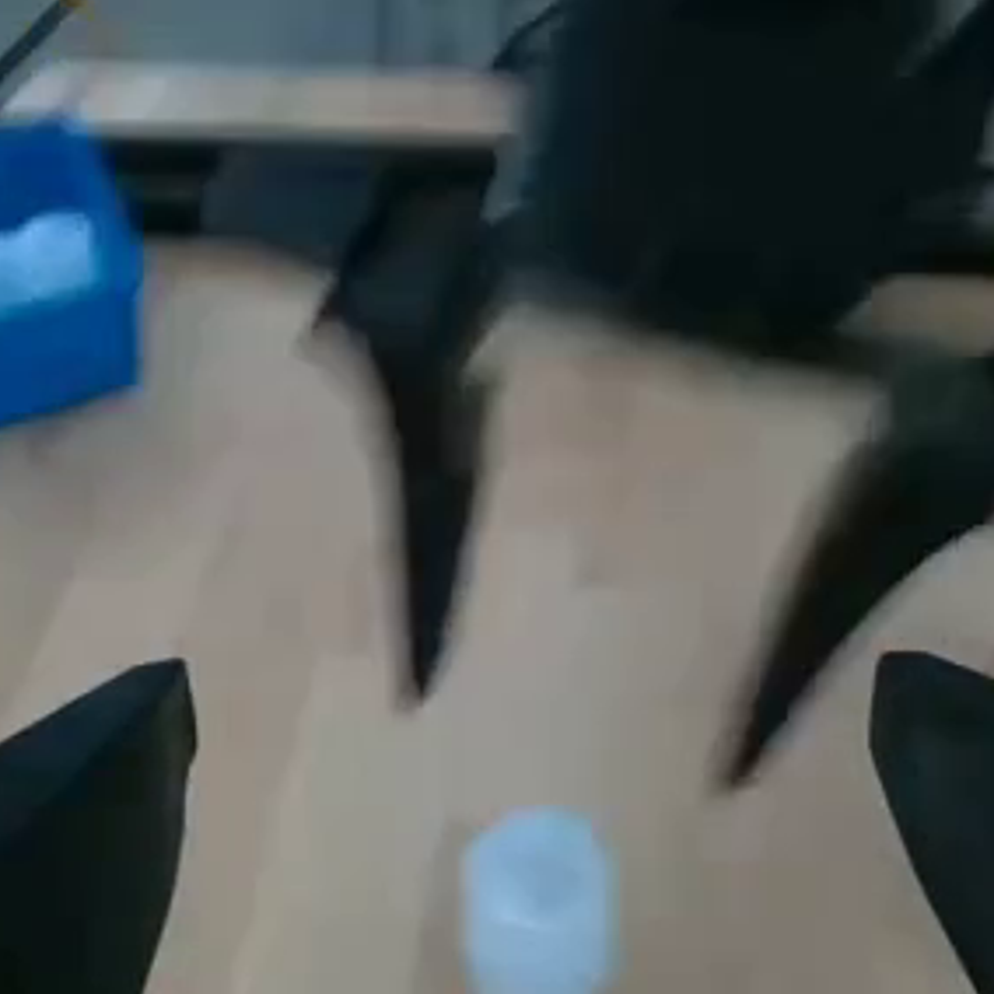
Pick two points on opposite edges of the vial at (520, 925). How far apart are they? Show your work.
True span ≈ 3.4 cm
Edges: (463, 925), (617, 925)
Span in pixels = 617 − 463 = 154 px
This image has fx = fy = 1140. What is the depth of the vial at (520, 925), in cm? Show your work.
Distance from the camera = focal length × true span ÷ span in pixels = 1140 × 3.4 ÷ 154 = 25.2 cm
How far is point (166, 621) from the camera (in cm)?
37.8
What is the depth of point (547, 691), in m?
0.350
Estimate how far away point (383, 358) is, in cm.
19.9
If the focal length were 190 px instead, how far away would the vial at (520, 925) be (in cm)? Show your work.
Distance from the camera = focal length × true span ÷ span in pixels = 190 × 3.4 ÷ 154 = 4.2 cm
